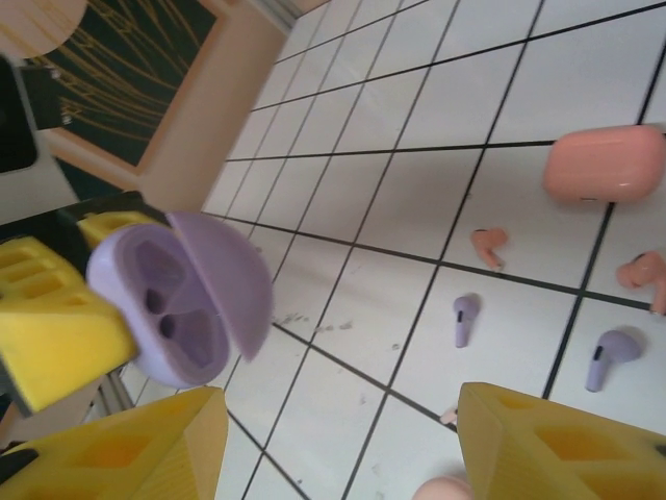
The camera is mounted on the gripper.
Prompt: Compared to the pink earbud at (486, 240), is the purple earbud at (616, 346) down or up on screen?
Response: Down

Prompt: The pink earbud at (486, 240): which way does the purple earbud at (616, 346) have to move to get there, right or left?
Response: Left

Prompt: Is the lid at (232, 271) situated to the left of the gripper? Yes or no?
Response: Yes

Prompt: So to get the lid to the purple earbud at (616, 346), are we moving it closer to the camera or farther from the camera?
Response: Farther

